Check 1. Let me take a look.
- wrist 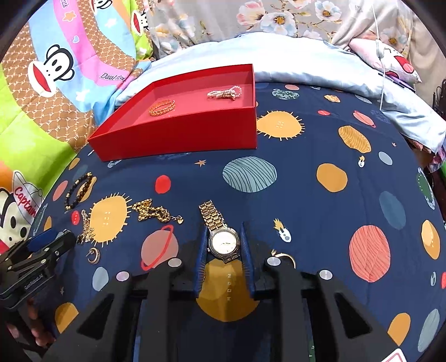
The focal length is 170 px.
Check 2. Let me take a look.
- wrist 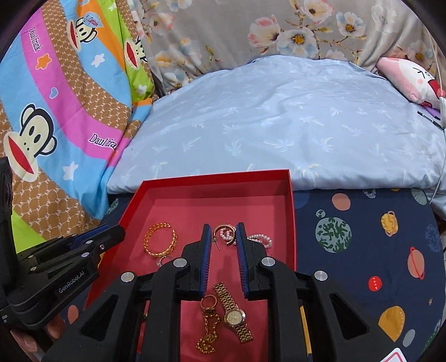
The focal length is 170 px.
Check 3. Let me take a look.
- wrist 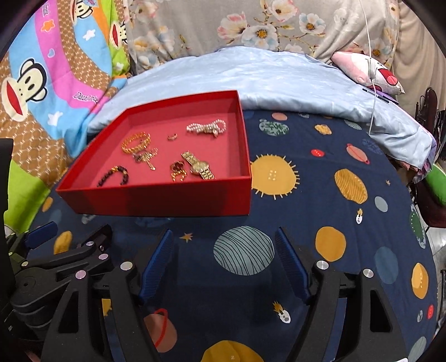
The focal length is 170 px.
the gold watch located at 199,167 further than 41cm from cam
No.
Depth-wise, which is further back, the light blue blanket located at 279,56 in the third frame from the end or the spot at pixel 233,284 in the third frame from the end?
The light blue blanket located at 279,56 in the third frame from the end.
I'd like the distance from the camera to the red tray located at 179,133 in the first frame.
Approximately 17.4cm.
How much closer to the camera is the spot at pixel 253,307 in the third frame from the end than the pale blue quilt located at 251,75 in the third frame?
35.3cm.
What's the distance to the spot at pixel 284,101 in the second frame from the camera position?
Approximately 39.1cm.
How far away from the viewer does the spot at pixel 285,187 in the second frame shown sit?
Approximately 22.5cm.
